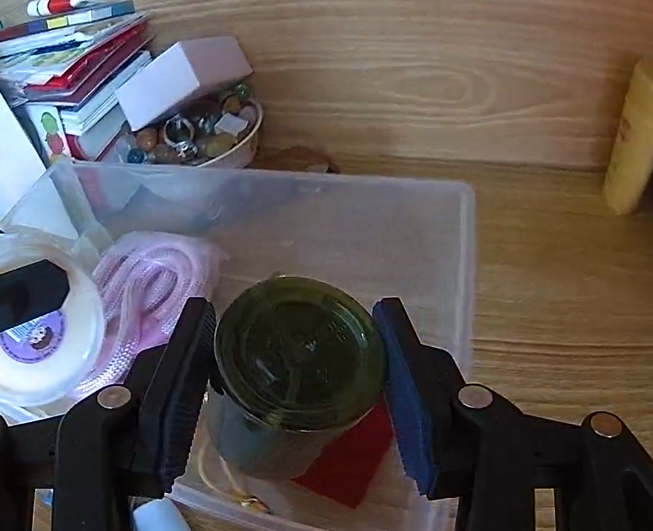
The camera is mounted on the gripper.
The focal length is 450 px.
Seen from the camera, the surface at (x=18, y=47) lies further off than the dark green jar near (x=298, y=358) by about 143 mm.
The 3D distance between the dark green jar near (x=298, y=358) and the surface at (x=447, y=231) comes to 141 mm.
Seen from the camera, the surface at (x=447, y=231) lies at a depth of 223 mm.
Depth comparison of the surface at (x=599, y=296) and the surface at (x=293, y=520): the farther is the surface at (x=599, y=296).
Relative to the camera, the surface at (x=401, y=123) sits at a depth of 323 mm.
The range from the camera to the surface at (x=529, y=240) is 271 mm.
